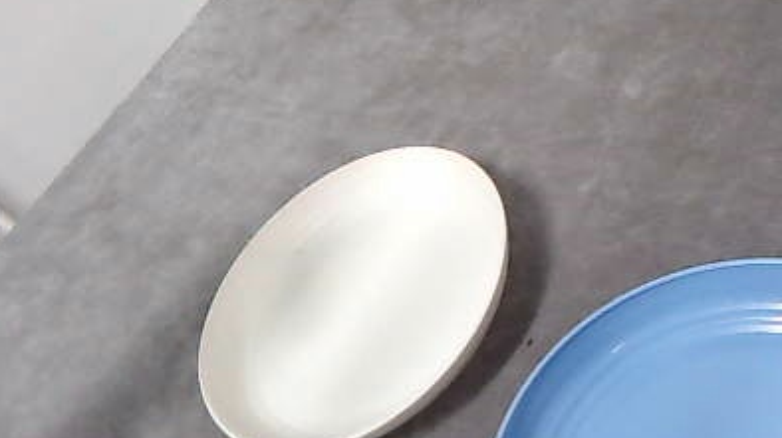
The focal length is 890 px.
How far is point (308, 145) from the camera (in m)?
0.64
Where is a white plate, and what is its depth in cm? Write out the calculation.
Position in the image: (352, 308)
Edges: (227, 432), (485, 174)
Size in the image = sqrt((485 - 227)^2 + (432 - 174)^2) = 365 px
True size: about 19.8 cm
Depth = focal length * true size / size in the image = 890 * 19.8 / 365 = 48.3 cm
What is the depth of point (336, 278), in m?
0.54
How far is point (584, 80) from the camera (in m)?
0.53
